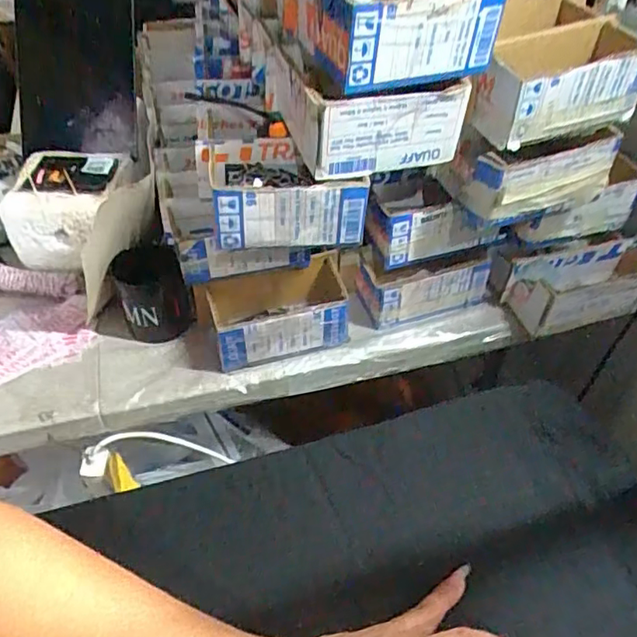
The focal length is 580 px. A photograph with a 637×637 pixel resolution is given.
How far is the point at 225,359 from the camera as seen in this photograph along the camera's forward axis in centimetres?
67.8

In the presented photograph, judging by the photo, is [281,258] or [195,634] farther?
[281,258]

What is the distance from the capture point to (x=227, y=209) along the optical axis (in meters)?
0.55

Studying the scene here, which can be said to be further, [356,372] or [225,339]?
[356,372]

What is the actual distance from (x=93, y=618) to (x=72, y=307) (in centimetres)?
53.4

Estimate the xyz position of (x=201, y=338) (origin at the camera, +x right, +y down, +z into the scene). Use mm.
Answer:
(-146, 25, 719)

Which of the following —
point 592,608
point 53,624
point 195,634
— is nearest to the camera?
point 53,624

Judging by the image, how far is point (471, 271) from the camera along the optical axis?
71.1cm

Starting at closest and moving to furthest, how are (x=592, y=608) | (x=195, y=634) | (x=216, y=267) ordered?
(x=195, y=634), (x=592, y=608), (x=216, y=267)

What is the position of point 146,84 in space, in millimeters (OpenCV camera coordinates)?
(-289, -393, 966)

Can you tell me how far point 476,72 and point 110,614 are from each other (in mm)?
526

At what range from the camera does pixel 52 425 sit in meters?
0.64

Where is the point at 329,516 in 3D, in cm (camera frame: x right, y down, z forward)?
(0.8, 14.3, 41.6)

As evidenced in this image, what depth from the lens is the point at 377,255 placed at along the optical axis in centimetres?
70.7

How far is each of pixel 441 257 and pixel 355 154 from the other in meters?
0.21

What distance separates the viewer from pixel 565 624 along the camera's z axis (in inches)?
14.96

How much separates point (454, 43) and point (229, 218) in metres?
0.26

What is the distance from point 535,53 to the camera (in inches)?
22.64

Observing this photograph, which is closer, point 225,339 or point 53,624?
point 53,624

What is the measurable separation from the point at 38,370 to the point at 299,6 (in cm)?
50.0

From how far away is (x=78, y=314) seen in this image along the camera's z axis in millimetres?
754

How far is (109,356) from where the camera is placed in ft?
2.31

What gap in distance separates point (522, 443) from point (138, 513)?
0.30 metres
